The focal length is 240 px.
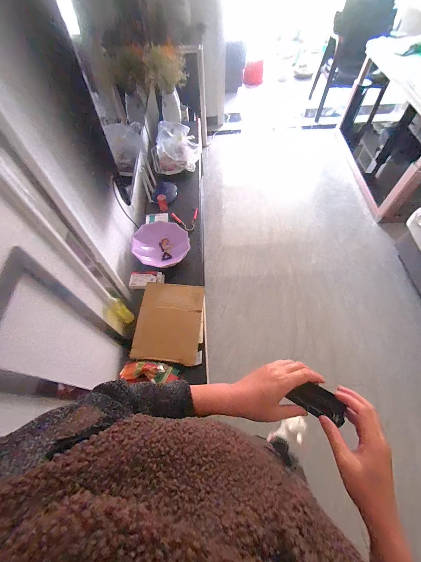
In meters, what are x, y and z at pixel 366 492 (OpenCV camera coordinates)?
(0.195, 0.265, 0.297)

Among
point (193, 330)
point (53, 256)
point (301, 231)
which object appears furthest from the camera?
point (301, 231)

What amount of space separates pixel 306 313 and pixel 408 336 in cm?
63.1

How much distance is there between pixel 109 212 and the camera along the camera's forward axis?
1114mm

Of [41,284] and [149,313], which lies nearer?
[41,284]

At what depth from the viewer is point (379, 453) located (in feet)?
1.002

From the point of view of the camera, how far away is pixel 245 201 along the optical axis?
6.826 feet

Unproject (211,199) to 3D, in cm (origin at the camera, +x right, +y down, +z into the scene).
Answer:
(1.3, -73.8, 214.6)

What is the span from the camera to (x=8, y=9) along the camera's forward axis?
1.755 feet

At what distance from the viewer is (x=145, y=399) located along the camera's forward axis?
360 millimetres

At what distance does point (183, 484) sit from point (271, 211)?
2.059 m

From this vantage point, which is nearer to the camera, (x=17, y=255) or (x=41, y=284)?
(x=17, y=255)

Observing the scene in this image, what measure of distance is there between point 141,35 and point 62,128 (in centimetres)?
169.5

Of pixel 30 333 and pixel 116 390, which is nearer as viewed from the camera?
pixel 116 390

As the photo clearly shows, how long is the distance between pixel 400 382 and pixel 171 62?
239.9cm

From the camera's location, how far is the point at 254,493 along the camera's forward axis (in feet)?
0.715

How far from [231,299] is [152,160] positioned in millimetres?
1133

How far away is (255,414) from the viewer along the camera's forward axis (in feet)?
1.192

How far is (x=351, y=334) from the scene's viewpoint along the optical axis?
1.517 metres

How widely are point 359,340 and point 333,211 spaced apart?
1.109m

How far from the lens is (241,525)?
7.07 inches

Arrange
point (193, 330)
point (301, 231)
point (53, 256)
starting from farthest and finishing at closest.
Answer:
point (301, 231)
point (193, 330)
point (53, 256)

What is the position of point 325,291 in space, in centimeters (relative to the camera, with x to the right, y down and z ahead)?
(78.9, 7.2, 163.5)
